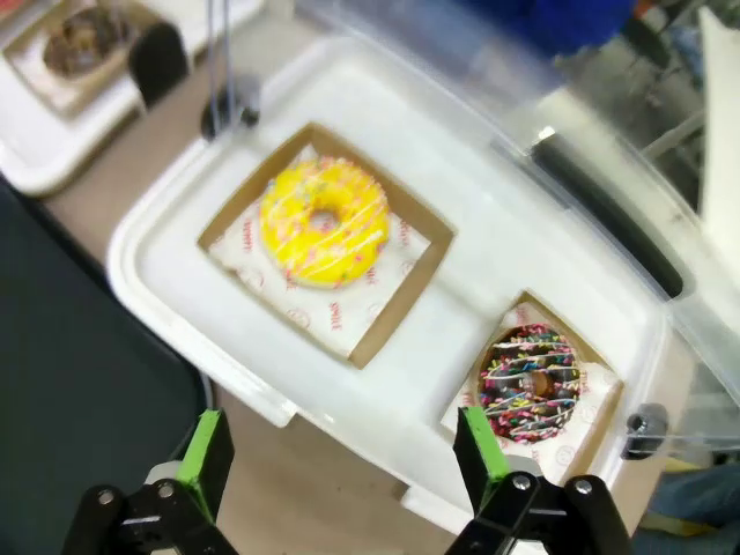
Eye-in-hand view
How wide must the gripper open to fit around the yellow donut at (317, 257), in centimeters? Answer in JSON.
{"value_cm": 8.9}
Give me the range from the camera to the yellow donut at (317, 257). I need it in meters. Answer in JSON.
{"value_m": 0.275}
